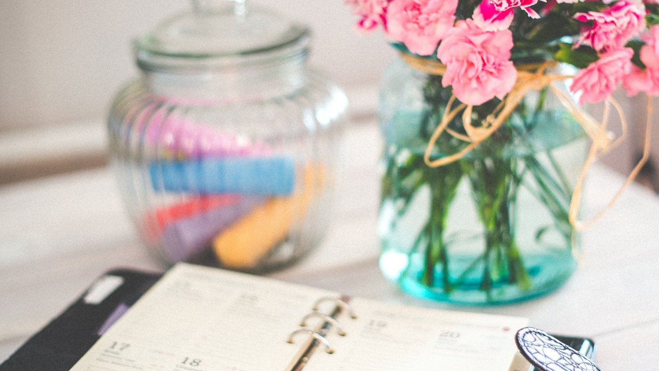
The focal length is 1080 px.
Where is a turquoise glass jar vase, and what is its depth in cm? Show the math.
Location: (477, 195)
Edges: (398, 58), (533, 297)
Span in pixels = sqrt((533 - 398)**2 + (297 - 58)**2) = 274 px
True span ~ 16.6 cm
Depth = focal length * true span / span in pixels = 1080 * 16.6 / 274 = 65.4 cm
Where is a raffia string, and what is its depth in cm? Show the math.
Location: (506, 109)
Edges: (401, 55), (647, 159)
Span in pixels = sqrt((647 - 401)**2 + (159 - 55)**2) = 267 px
True span ~ 15.2 cm
Depth = focal length * true span / span in pixels = 1080 * 15.2 / 267 = 61.5 cm
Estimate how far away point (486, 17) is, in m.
0.553
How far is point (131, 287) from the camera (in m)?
0.674
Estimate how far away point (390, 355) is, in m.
0.601
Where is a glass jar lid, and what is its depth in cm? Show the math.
Location: (220, 29)
Edges: (134, 41), (305, 26)
Span in pixels = sqrt((305 - 134)**2 + (41 - 26)**2) = 172 px
True span ~ 11.1 cm
Depth = focal length * true span / span in pixels = 1080 * 11.1 / 172 = 69.7 cm
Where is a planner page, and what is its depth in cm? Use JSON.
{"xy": [175, 367], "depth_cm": 59.4}
